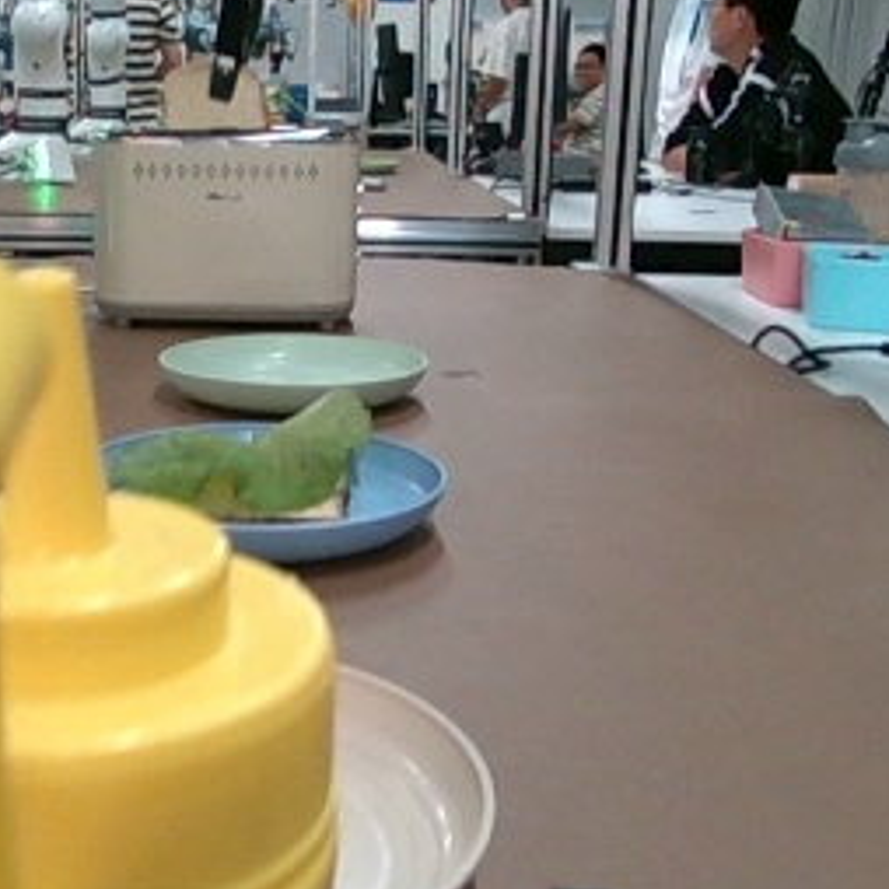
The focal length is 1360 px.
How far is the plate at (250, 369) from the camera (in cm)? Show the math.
Actual span ≈ 18.0 cm
Edges: (166, 374), (421, 374)
Apparent span = 421 - 166 = 255 px
Distance from the camera = focal length · actual span / apparent span = 1360 · 18.0 / 255 = 96.0 cm
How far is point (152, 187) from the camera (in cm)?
123.6
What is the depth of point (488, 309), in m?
1.38
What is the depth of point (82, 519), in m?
0.14
